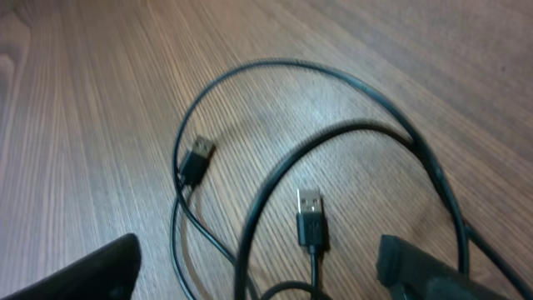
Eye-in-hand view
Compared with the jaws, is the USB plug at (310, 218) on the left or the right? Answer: right
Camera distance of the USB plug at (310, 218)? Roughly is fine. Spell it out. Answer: fourteen centimetres
